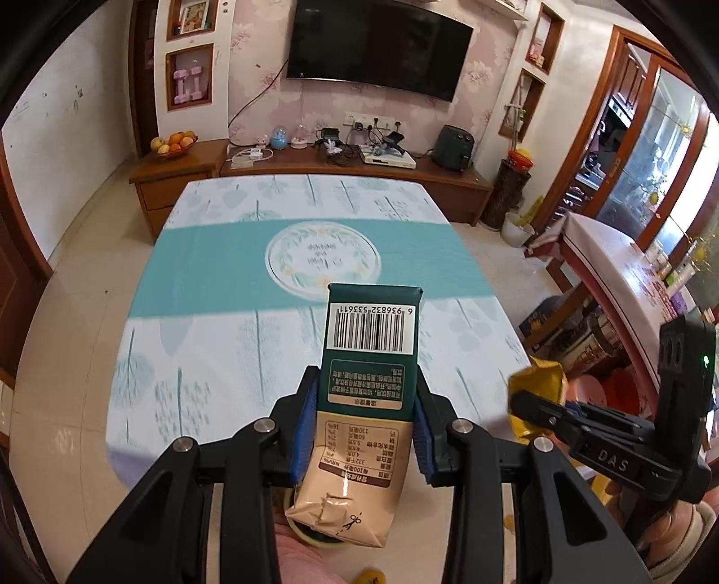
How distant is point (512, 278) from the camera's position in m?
1.651

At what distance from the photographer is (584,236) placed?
748 millimetres

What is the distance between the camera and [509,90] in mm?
1318

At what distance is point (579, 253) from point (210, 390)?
1.163m

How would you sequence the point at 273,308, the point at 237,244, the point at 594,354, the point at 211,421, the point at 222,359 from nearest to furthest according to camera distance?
the point at 211,421 < the point at 222,359 < the point at 273,308 < the point at 237,244 < the point at 594,354

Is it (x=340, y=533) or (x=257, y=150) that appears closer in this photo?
(x=340, y=533)

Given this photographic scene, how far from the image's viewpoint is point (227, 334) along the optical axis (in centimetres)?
35.3

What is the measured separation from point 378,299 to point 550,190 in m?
2.275

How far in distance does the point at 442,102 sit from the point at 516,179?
2.504ft

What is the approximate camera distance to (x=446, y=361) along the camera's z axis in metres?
0.388

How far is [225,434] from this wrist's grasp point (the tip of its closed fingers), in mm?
240

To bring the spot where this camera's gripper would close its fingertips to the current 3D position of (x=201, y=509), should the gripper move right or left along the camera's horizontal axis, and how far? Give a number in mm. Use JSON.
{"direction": "left", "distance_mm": 41}

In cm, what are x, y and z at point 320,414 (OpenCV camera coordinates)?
(-1.4, 4.1, 9.7)

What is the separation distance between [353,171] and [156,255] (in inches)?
48.58

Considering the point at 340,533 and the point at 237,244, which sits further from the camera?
the point at 237,244

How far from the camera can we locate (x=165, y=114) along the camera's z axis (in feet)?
3.301

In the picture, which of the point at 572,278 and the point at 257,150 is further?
the point at 572,278

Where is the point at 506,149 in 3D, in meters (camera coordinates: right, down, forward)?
(1.165, -1.223, 1.710)

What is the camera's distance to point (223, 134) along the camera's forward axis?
4.149ft

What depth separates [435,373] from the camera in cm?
37.3

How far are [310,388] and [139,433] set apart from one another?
32.2 centimetres

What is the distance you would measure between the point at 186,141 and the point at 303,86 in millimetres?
753

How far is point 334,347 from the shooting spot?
0.103 m

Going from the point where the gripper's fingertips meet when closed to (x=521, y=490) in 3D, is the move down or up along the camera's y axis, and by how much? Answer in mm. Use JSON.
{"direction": "down", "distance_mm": 18}

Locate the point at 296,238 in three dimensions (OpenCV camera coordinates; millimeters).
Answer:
(-117, -124, 500)

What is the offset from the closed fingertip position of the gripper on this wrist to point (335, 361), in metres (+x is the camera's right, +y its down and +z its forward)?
(-0.008, -0.013, -0.029)

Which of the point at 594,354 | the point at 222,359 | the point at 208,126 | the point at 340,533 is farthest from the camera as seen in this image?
the point at 208,126
